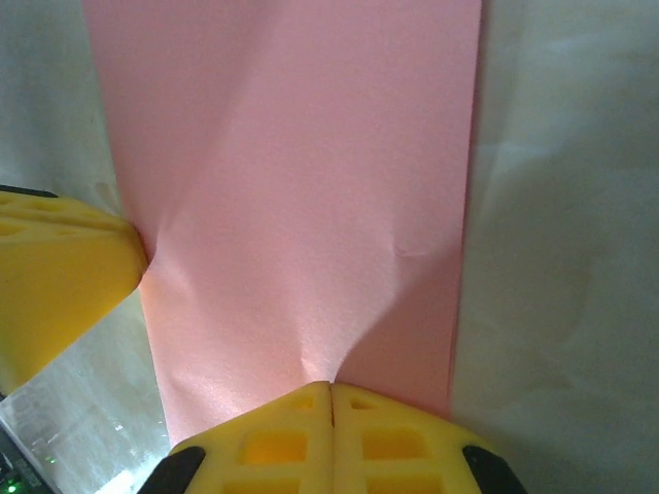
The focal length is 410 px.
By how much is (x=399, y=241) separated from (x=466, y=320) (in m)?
0.017

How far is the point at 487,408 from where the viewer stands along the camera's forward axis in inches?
2.74

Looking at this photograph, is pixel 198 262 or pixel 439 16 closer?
pixel 439 16

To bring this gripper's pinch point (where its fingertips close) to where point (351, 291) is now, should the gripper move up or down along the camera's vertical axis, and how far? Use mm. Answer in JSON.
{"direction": "up", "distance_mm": 27}

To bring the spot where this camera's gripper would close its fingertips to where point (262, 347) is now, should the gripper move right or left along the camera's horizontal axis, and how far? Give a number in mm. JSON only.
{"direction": "left", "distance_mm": 17}

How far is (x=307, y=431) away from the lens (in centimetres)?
6.9

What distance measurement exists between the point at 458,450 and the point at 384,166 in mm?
46

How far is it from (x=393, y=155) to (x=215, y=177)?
0.045 meters

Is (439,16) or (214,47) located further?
(214,47)

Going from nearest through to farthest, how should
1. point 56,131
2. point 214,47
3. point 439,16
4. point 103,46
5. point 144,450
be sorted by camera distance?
1. point 439,16
2. point 214,47
3. point 103,46
4. point 56,131
5. point 144,450

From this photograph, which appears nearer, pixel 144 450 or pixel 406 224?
pixel 406 224

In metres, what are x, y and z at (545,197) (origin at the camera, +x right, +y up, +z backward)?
(0.029, 0.007, -0.054)

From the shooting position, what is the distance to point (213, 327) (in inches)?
4.39

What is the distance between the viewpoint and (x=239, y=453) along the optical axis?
0.208 ft

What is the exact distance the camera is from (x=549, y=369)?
6.1 cm

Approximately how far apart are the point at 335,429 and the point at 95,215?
91 mm

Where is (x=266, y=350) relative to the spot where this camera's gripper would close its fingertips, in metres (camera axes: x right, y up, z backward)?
(-0.016, 0.011, -0.007)

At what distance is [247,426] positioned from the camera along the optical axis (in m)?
0.070

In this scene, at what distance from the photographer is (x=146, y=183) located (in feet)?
0.363

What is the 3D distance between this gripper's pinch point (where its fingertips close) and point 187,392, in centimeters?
6.5

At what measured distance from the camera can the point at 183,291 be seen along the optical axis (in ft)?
0.377

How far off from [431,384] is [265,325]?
4.2 centimetres

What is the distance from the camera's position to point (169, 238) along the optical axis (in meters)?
0.111

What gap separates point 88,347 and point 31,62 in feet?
0.390

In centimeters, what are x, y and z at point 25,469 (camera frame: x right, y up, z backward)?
(-29.0, -20.8, -38.3)

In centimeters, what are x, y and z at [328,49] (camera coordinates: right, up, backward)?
(0.0, 3.3, -6.6)

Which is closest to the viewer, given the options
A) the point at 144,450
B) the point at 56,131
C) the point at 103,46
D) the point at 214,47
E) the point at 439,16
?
the point at 439,16
